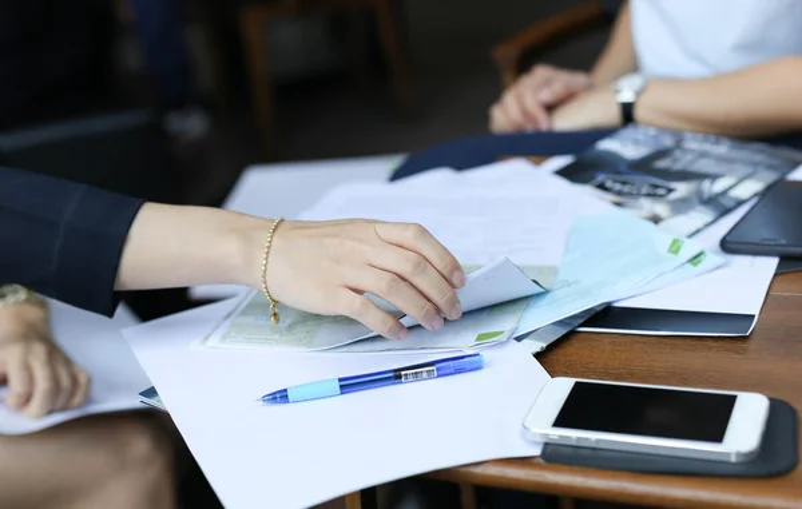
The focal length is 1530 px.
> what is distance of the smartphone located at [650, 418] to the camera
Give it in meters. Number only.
0.872
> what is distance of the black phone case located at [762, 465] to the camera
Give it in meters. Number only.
0.831
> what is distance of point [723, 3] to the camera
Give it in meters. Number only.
1.398
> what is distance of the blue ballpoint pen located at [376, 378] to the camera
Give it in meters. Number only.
0.957
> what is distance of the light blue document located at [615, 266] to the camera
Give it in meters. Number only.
1.059
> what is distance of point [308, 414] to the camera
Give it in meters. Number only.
0.936
